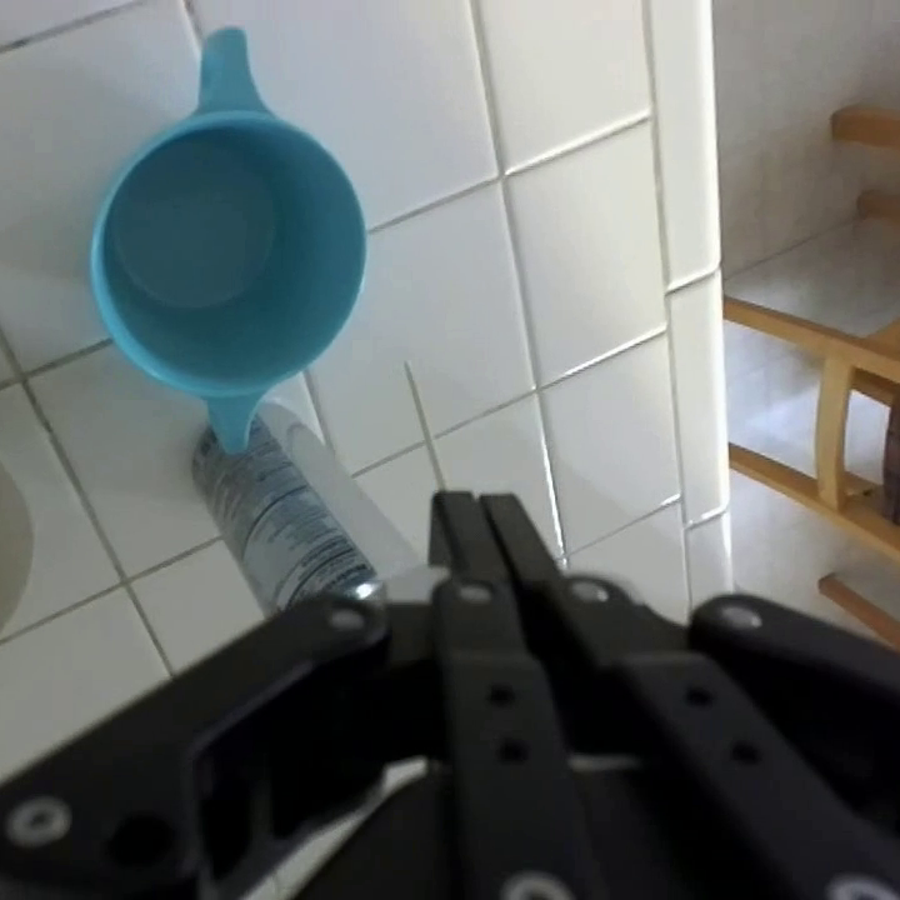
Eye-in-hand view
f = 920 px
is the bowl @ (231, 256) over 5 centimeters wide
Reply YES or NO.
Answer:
YES
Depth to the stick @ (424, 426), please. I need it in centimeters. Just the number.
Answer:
44.2
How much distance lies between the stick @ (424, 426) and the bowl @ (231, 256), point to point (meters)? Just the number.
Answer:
0.131
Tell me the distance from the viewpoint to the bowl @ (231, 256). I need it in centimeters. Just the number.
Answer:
37.0
